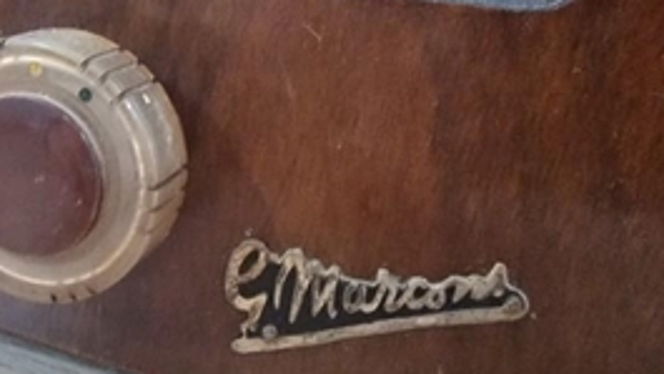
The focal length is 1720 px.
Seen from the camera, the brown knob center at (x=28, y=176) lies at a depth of 0.25 m.
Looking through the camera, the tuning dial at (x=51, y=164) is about 0.25 m away.
